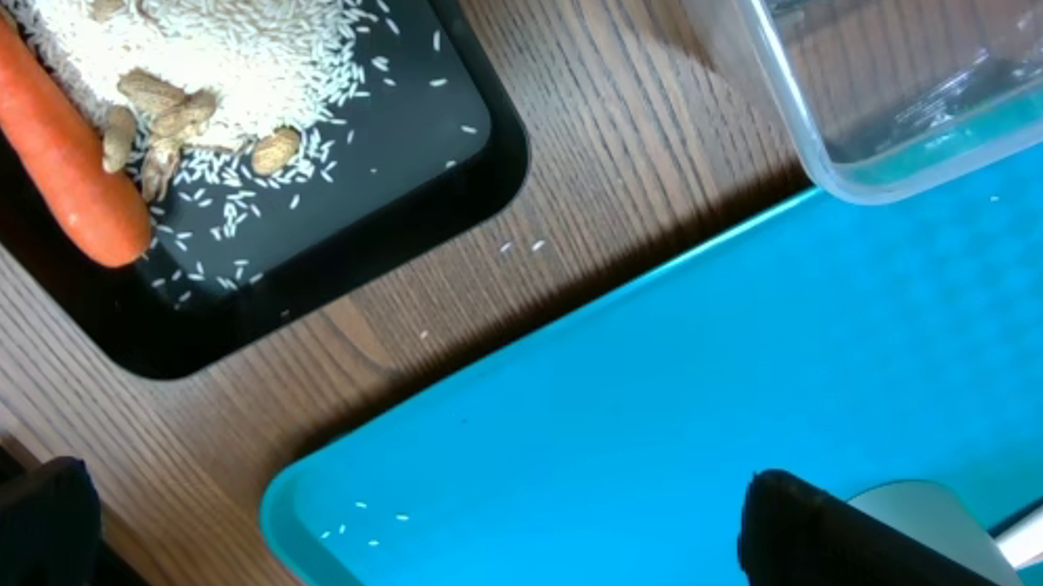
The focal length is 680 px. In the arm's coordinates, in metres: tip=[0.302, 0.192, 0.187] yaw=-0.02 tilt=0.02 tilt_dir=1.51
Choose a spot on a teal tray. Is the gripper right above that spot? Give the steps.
Teal tray: at (849, 348)
Going straight down, the gripper lands at: (420, 132)
Error right in the image ≈ 0.198 m
Error up in the image ≈ -0.100 m
Image right, in the arm's axes = (cos(yaw), sin(yaw)) = (cos(-0.02), sin(-0.02)) = (1.000, -0.020)
Image up, in the arm's axes = (-sin(yaw), cos(yaw)) = (0.020, 1.000)
Move = error right × image right + error up × image up = 0.198 × (1.000, -0.020) + (-0.100) × (0.020, 1.000) = (0.196, -0.104) m
New position = tip + move = (0.302, 0.192) + (0.196, -0.104) = (0.498, 0.088) m
Length of the move = √(0.196² + (-0.104)²) = 0.222 m
Lined up (within 0.02 m)? 0.222 ≥ 0.02, so no
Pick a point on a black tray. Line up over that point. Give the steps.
Black tray: at (426, 176)
Going straight down, the gripper lands at: (420, 132)
Error right in the image ≈ 0.002 m
Error up in the image ≈ -0.019 m
Image right, in the arm's axes = (cos(yaw), sin(yaw)) = (cos(-0.02), sin(-0.02)) = (1.000, -0.020)
Image up, in the arm's axes = (-sin(yaw), cos(yaw)) = (0.020, 1.000)
Move = error right × image right + error up × image up = 0.002 × (1.000, -0.020) + (-0.019) × (0.020, 1.000) = (0.002, -0.019) m
New position = tip + move = (0.302, 0.192) + (0.002, -0.019) = (0.304, 0.173) m
Length of the move = √(0.002² + (-0.019)²) = 0.019 m
Lined up before the move (within 0.02 m)? 0.019 < 0.02, so yes
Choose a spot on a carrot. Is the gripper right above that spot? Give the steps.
Carrot: at (95, 201)
Going straight down, the gripper lands at: (420, 132)
Error right in the image ≈ -0.123 m
Error up in the image ≈ -0.021 m
Image right, in the arm's axes = (cos(yaw), sin(yaw)) = (cos(-0.02), sin(-0.02)) = (1.000, -0.020)
Image up, in the arm's axes = (-sin(yaw), cos(yaw)) = (0.020, 1.000)
Move = error right × image right + error up × image up = -0.123 × (1.000, -0.020) + (-0.021) × (0.020, 1.000) = (-0.123, -0.019) m
New position = tip + move = (0.302, 0.192) + (-0.123, -0.019) = (0.179, 0.173) m
Length of the move = √((-0.123)² + (-0.019)²) = 0.124 m
Lined up (within 0.02 m)? 0.124 ≥ 0.02, so no
